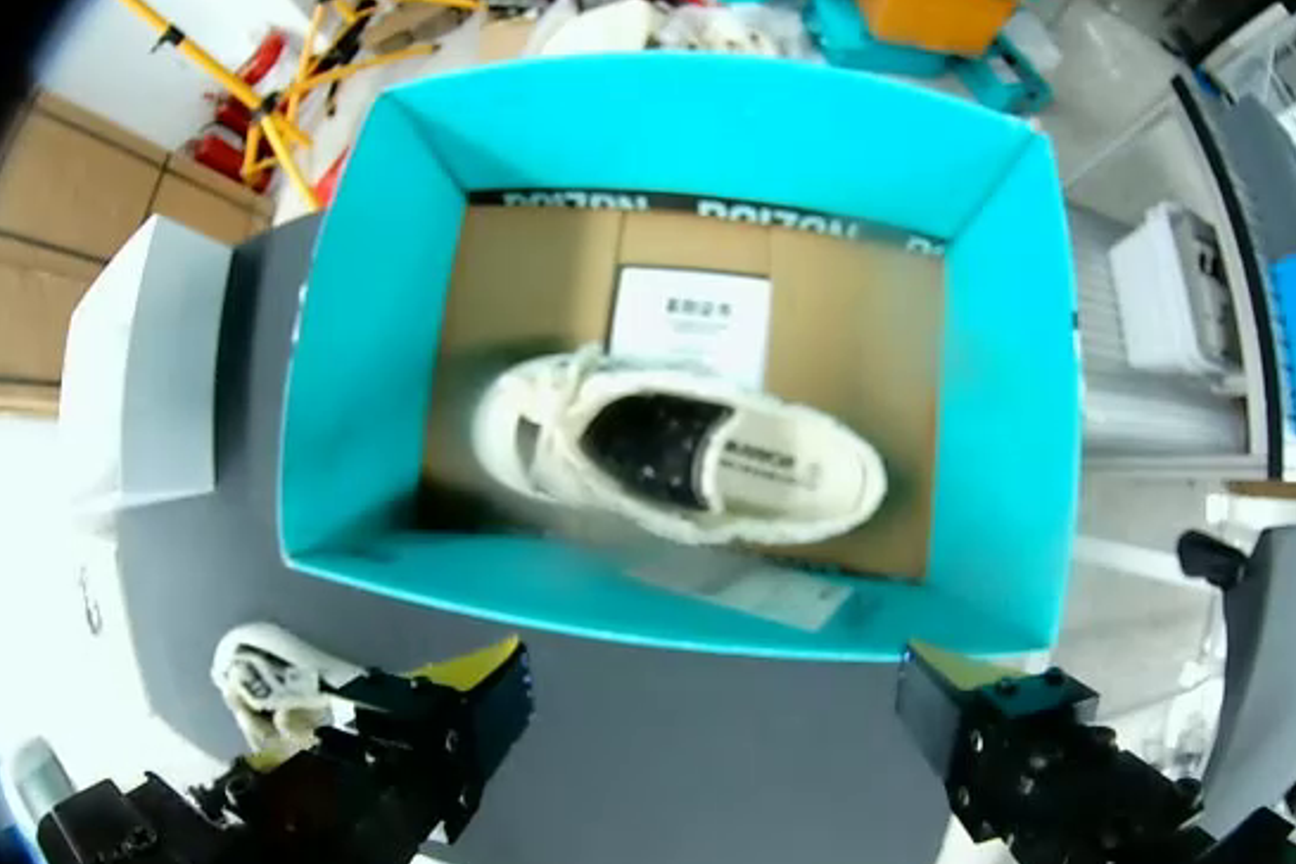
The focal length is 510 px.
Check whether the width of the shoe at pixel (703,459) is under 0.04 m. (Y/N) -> N
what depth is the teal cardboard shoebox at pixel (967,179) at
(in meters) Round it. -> 0.25 m
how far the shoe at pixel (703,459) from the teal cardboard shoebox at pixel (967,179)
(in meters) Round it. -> 0.25 m
